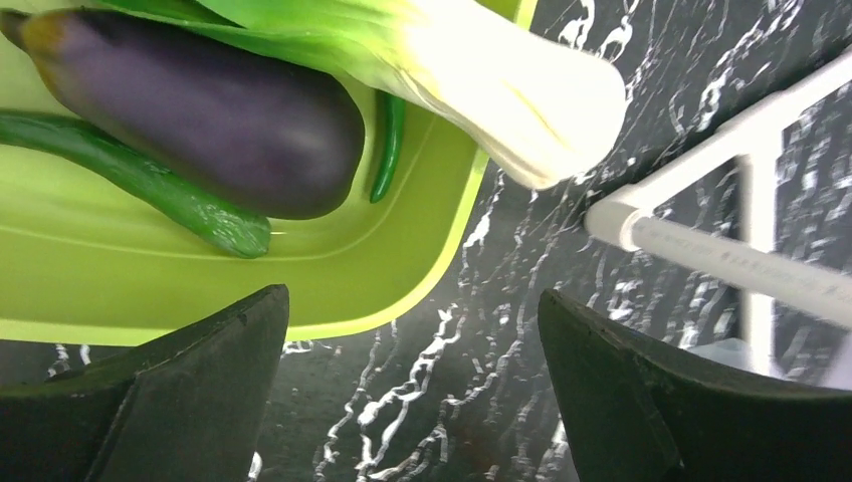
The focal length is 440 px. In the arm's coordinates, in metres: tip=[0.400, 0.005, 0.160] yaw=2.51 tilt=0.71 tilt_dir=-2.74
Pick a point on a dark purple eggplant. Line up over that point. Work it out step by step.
Dark purple eggplant: at (201, 110)
Where the gripper would land: (324, 218)
Gap right in the picture: about -0.060 m
Gap up in the picture: about 0.062 m
Picture right, in the arm's axes = (cos(yaw), sin(yaw)) = (cos(2.51), sin(2.51)) = (-0.807, 0.590)
Picture up, in the arm's axes = (-sin(yaw), cos(yaw)) = (-0.590, -0.807)
Move = gap right * picture right + gap up * picture up = -0.060 * (-0.807, 0.590) + 0.062 * (-0.590, -0.807) = (0.012, -0.085) m
Goal = tip + move = (0.400, 0.005) + (0.012, -0.085) = (0.412, -0.080) m
Length of the move = sqrt(0.012^2 + (-0.085)^2) = 0.086 m
Lined up before the move (within 0.02 m)? 0.086 >= 0.02, so no
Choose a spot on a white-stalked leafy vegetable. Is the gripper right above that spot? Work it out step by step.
White-stalked leafy vegetable: at (502, 90)
Where the gripper would land: (324, 218)
Gap right in the picture: about 0.044 m
Gap up in the picture: about 0.069 m
Picture right, in the arm's axes = (cos(yaw), sin(yaw)) = (cos(2.51), sin(2.51)) = (-0.807, 0.590)
Picture up, in the arm's axes = (-sin(yaw), cos(yaw)) = (-0.590, -0.807)
Move = gap right * picture right + gap up * picture up = 0.044 * (-0.807, 0.590) + 0.069 * (-0.590, -0.807) = (-0.076, -0.030) m
Goal = tip + move = (0.400, 0.005) + (-0.076, -0.030) = (0.324, -0.025) m
Length of the move = sqrt((-0.076)^2 + (-0.030)^2) = 0.082 m
Lined up (within 0.02 m)? 0.082 >= 0.02, so no
